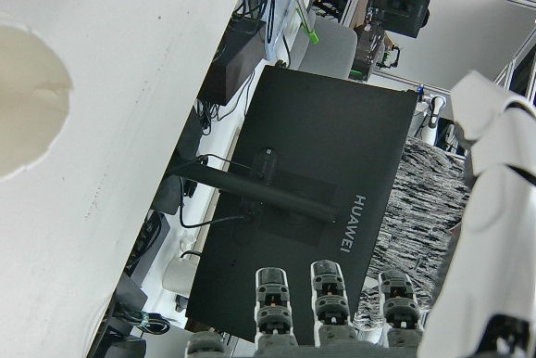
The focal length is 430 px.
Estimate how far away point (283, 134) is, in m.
0.831
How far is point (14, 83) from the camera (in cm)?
22.7
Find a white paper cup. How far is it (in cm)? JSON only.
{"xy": [28, 93], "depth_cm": 23.0}
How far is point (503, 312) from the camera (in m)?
0.095
